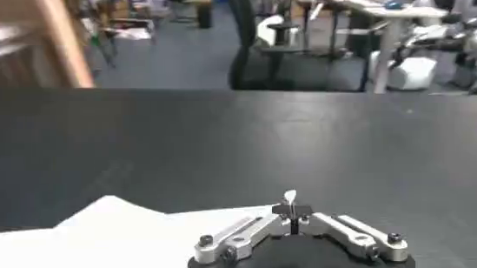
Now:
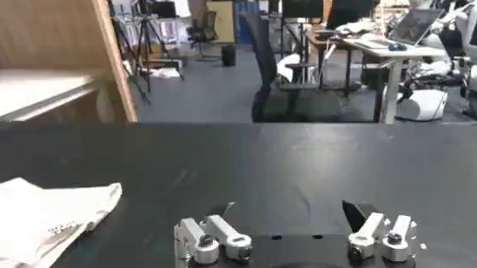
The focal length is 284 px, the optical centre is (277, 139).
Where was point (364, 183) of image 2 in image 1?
[390, 185]
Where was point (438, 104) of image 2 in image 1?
[426, 73]
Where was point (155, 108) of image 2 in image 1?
[122, 74]
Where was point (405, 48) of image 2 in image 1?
[402, 7]
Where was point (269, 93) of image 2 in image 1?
[248, 57]
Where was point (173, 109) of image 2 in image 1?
[142, 74]
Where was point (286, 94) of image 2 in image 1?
[267, 59]
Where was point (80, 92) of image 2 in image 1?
[3, 48]
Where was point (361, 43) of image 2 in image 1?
[351, 1]
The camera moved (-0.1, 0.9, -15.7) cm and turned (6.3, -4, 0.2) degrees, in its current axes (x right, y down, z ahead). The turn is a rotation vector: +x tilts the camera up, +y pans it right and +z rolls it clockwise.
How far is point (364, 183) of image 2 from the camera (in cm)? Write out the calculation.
Match in image 1: (390, 185)
Lens distortion: small
With the camera's turn undone = (390, 185) rotated by (-6.3, 4, -0.2) degrees = (417, 219)
Shift in x = 417 − 364 = 53 px
Pixels from centre = 417 − 277 = 140 px
Depth = (focal length × move right − pixels from centre × move ahead) ÷ shift = (284 × (-0.1) − 140 × (-15.7)) ÷ 53 = (-28.4 − (-2198)) ÷ 53 = 2169.6 ÷ 53 = 40.9 cm
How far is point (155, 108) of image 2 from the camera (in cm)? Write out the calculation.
Match in image 1: (122, 74)
Lens distortion: small
With the camera's turn undone = (122, 74) rotated by (-6.3, 4, -0.2) degrees = (149, 108)
Shift in x = 149 − 155 = -6 px, too small to triangulate
Estimated depth ≈ 314.9 cm
